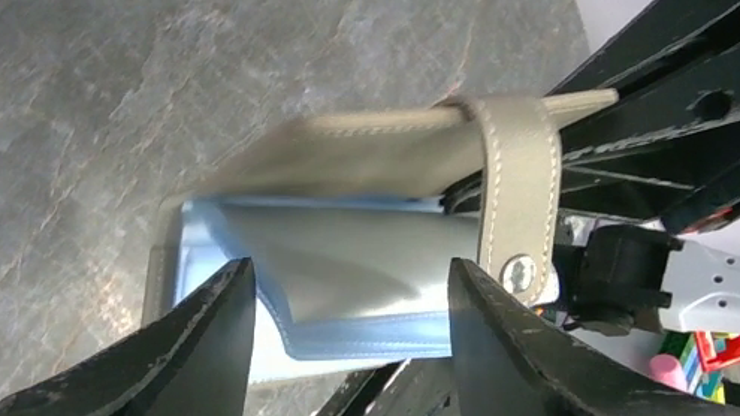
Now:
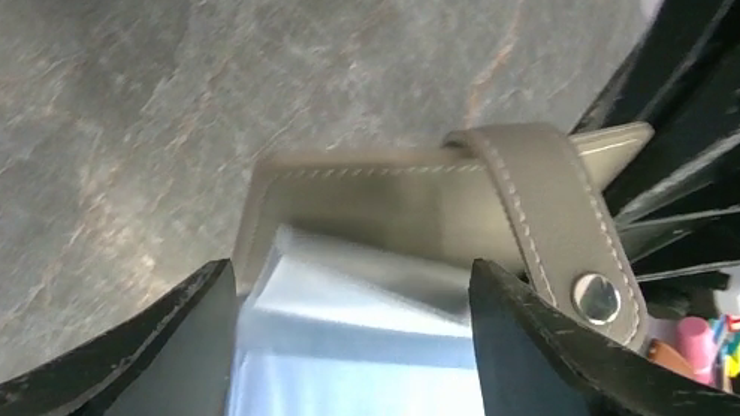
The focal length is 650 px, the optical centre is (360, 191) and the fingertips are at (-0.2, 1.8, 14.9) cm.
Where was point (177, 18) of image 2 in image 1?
[143, 39]
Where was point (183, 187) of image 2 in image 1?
[145, 187]
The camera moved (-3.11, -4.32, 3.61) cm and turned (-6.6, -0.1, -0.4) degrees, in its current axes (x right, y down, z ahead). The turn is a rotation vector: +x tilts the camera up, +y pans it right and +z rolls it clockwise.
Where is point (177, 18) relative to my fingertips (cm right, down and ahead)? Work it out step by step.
Same point in image 1: (143, 39)
Lens distortion: small
Corrected for the turn = (143, 39) rotated by (6.6, 0.1, 0.4) degrees = (138, -44)
Shift in y = -44 − 18 = -62 px
Pixels from centre = -44 − 191 = -235 px
Depth = (focal length × move down − pixels from centre × move ahead) ÷ shift = (650 × (-4.32) − (-235) × 3.61) ÷ (-62) = (-2808 − (-848.35)) ÷ (-62) = -1959.65 ÷ (-62) = 31.6 cm
Right of the camera = (x − centre x) × depth ÷ focal length = (177 − 360) × 31.6 ÷ 650 = -8.9 cm
Down from the camera = (y − centre y) × depth ÷ focal length = (18 − 191) × 31.6 ÷ 650 = -8.4 cm
Offset = (right, down, depth) − fingertips = (-8.9, -8.4, 31.6) − (-0.2, 1.8, 14.9) = (-8.7, -10.2, 16.7) cm
If I closed now, would that point be between the fingertips? no
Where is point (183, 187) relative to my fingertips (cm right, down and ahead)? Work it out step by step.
Same point in image 1: (145, 187)
Lens distortion: small
Corrected for the turn = (145, 187) rotated by (6.6, 0.1, 0.4) degrees = (145, 110)
Shift in y = 110 − 187 = -77 px
Pixels from centre = 110 − 191 = -81 px
Depth = (focal length × move down − pixels from centre × move ahead) ÷ shift = (650 × (-4.32) − (-81) × 3.61) ÷ (-77) = (-2808 − (-292.41)) ÷ (-77) = -2515.59 ÷ (-77) = 32.7 cm
Right of the camera = (x − centre x) × depth ÷ focal length = (183 − 360) × 32.7 ÷ 650 = -8.9 cm
Down from the camera = (y − centre y) × depth ÷ focal length = (187 − 191) × 32.7 ÷ 650 = -0.2 cm
Offset = (right, down, depth) − fingertips = (-8.9, -0.2, 32.7) − (-0.2, 1.8, 14.9) = (-8.7, -2.0, 17.8) cm
If I closed now, would that point be between the fingertips? no
